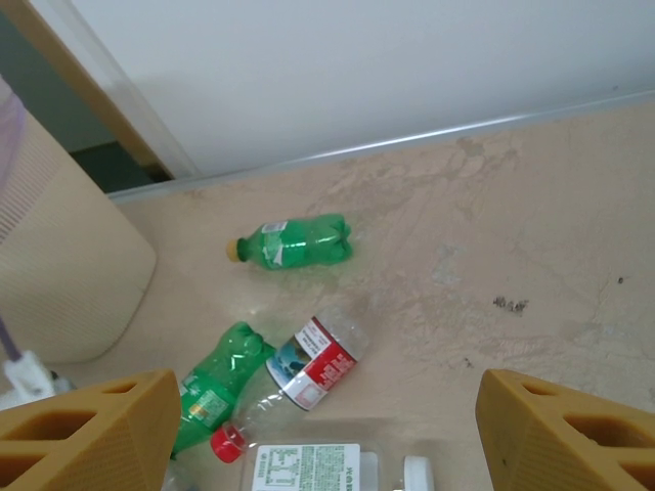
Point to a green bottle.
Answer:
(220, 385)

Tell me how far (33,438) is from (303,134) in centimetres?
69.1

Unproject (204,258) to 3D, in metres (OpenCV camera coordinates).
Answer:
(-0.178, 0.022, 0.594)

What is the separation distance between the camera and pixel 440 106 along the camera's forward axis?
638mm

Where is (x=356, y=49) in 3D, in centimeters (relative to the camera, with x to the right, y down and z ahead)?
(4.6, -28.2, 58.5)

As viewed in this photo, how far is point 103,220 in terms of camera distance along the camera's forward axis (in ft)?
1.725

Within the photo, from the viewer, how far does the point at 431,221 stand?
49.5cm

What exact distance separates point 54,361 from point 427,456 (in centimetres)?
48.6

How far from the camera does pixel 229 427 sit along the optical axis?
1.272 feet

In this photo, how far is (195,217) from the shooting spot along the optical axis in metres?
0.662

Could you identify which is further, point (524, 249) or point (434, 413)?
point (524, 249)

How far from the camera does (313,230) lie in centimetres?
47.7

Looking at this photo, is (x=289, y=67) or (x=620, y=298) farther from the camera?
(x=289, y=67)

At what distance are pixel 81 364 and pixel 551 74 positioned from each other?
77.3 cm

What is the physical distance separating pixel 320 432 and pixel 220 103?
1.812 feet

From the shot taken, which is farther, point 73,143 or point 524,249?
point 73,143

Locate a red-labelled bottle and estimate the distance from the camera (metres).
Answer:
(312, 362), 0.362 metres

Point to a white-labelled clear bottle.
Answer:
[307,465]

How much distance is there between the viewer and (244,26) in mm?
580

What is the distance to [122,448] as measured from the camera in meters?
0.071
